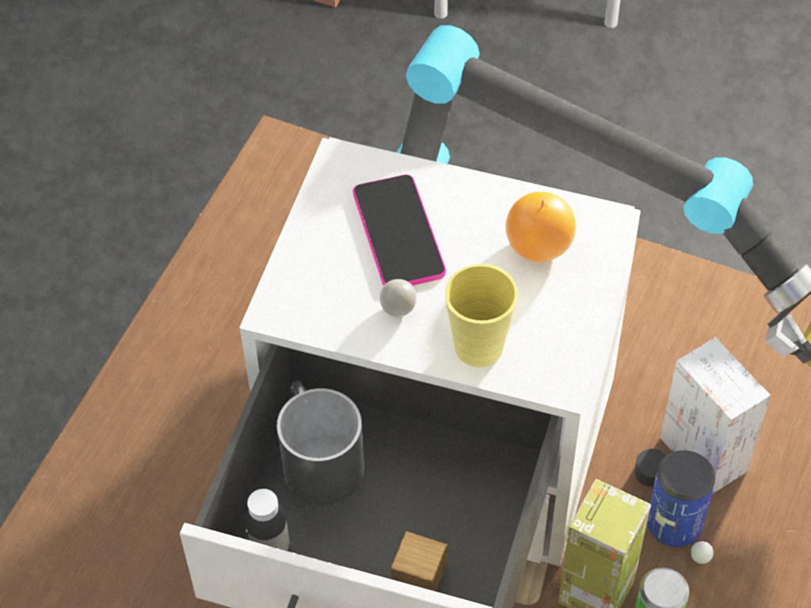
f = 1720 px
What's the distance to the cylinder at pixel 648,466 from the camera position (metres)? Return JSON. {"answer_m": 2.07}
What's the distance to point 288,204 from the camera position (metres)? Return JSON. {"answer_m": 2.35}
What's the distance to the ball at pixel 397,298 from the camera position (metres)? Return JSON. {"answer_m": 1.79}
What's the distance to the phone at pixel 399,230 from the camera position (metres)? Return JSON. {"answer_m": 1.87}
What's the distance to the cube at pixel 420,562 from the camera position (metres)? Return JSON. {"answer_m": 1.78}
